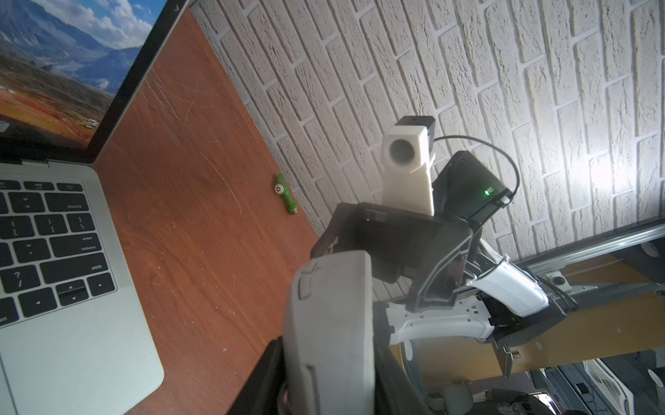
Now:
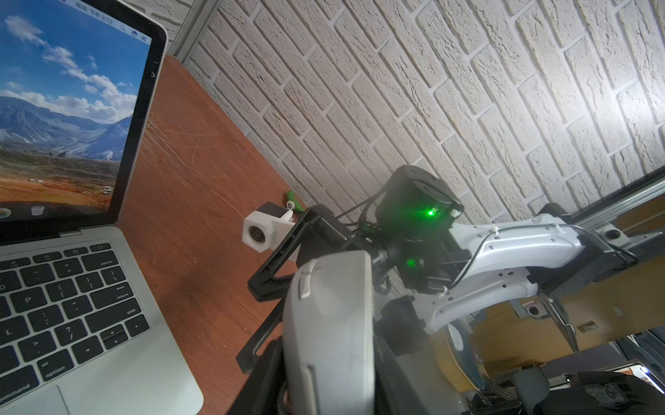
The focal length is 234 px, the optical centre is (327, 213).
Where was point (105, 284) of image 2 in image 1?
[69, 231]
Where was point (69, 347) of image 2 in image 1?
[15, 295]
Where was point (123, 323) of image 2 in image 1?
[85, 278]
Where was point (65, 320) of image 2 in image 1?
[15, 263]
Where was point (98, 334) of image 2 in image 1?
[53, 286]
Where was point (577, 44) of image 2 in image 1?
[570, 106]
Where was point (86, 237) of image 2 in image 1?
[54, 172]
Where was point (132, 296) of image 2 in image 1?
[100, 250]
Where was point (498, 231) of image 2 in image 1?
moved
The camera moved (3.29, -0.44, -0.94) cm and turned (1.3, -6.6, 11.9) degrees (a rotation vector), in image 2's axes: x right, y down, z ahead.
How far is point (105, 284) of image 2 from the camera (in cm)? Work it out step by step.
In image 1: (69, 231)
Lens distortion: small
With the camera's turn undone = (69, 231) rotated by (-1.3, 6.6, -11.9) degrees = (130, 279)
Disparity in x = 130 - 105 = 25 px
Pixels from centre = 130 - 327 = -197 px
Depth = (focal length * move right - pixels from centre * move ahead) / disparity = (234 * 3.29 - (-197) * (-0.94)) / 25 = (769.86 - 185.18) / 25 = 584.68 / 25 = 23.4 cm
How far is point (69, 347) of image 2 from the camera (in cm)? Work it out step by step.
In image 1: (15, 295)
Lens distortion: small, but non-square pixels can throw off triangulation
Depth: about 19.6 cm
